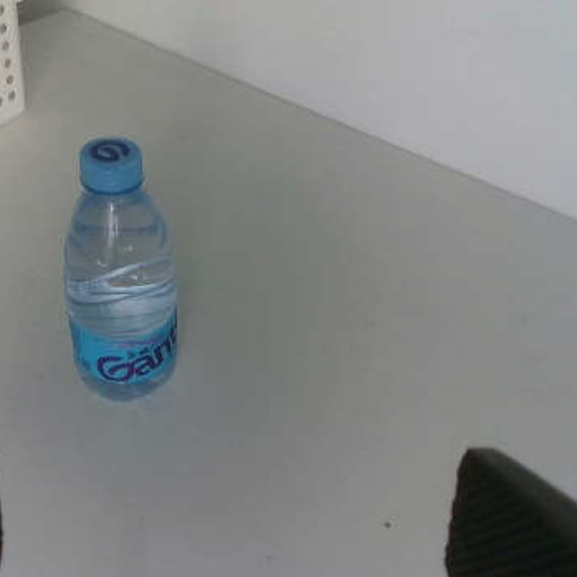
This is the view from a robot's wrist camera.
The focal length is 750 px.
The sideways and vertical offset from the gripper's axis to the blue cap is 4.5 centimeters to the left and 1.2 centimeters up.
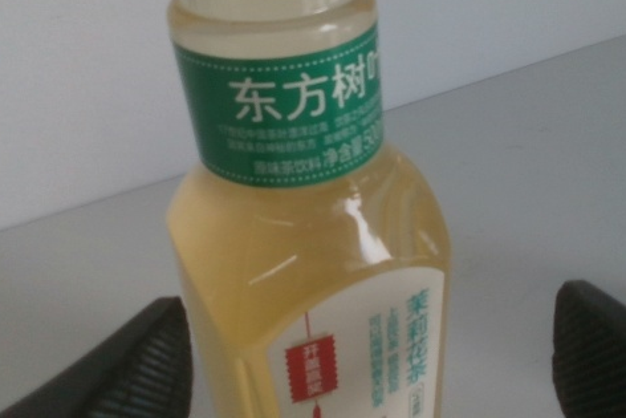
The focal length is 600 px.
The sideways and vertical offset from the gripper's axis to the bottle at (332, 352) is 1.0 centimeters to the left and 1.3 centimeters down.
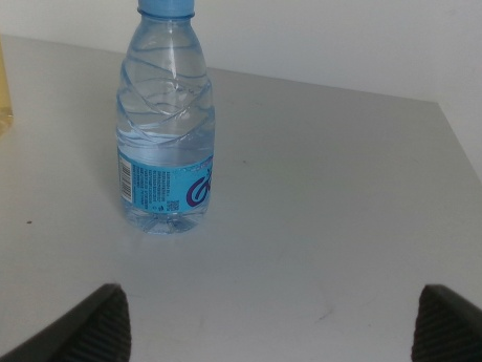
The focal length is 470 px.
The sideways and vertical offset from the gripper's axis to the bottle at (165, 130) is 6.0 centimeters to the left and 0.4 centimeters up.
